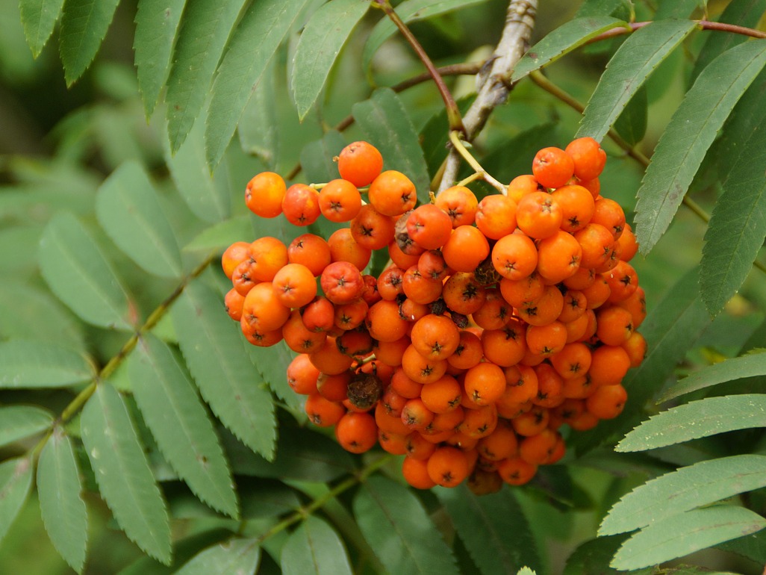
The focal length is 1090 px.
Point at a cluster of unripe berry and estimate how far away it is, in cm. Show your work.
Pixel: (449, 312)
Edge pixels: (234, 287), (641, 338)
Apparent size = √((641 - 234)² + (338 - 287)²) = 410 px
Physical size ≈ 8.3 cm
Depth = focal length · physical size / apparent size = 1090 · 8.3 / 410 = 22.1 cm
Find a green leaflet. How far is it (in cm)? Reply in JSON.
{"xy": [764, 182], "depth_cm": 22.5}
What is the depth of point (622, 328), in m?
0.230
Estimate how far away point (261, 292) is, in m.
0.216
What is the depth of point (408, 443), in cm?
23.6
